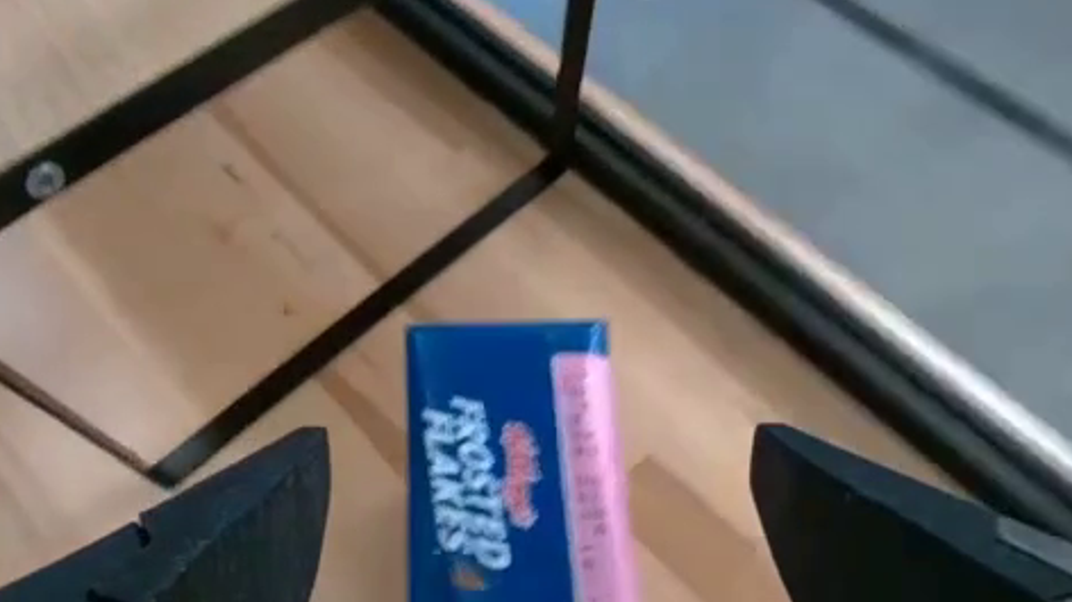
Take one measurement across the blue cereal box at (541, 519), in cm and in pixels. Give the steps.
True span ≈ 3.8 cm
Endpoints: (409, 523), (625, 517)
Span in the image = √((625 - 409)² + (523 - 517)²) = 216 px
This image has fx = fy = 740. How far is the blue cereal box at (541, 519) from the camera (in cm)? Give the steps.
Distance = focal length · true span / span in the image = 740 · 3.8 / 216 = 13.0 cm
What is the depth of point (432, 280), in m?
0.295
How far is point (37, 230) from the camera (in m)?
0.301
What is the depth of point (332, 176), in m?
0.317
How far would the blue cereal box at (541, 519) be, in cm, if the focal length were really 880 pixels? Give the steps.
Distance = focal length · true span / span in the image = 880 · 3.8 / 216 = 15.5 cm
